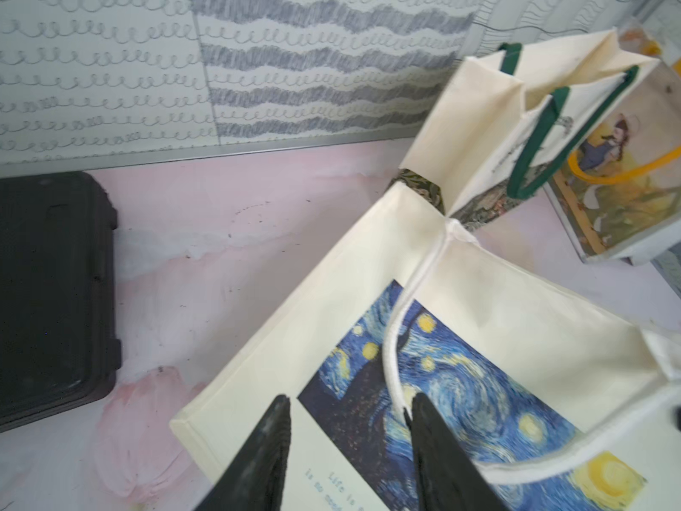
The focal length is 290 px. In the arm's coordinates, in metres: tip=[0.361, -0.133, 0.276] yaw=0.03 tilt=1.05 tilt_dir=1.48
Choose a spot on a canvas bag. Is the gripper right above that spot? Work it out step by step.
Canvas bag: at (522, 101)
Going straight down, the gripper lands at: (302, 432)
Gap right in the picture ~ 0.158 m
Gap up in the picture ~ 0.231 m
Picture right, in the arm's axes = (cos(yaw), sin(yaw)) = (cos(0.03), sin(0.03)) = (1.000, 0.030)
Picture up, in the arm's axes = (-sin(yaw), cos(yaw)) = (-0.030, 1.000)
Move = gap right * picture right + gap up * picture up = 0.158 * (1.000, 0.030) + 0.231 * (-0.030, 1.000) = (0.151, 0.236) m
New position = tip + move = (0.361, -0.133) + (0.151, 0.236) = (0.512, 0.103) m
Distance to move = sqrt(0.151**2 + 0.236**2) = 0.280 m
Lined up (within 0.02 m)? 0.280 >= 0.02, so no
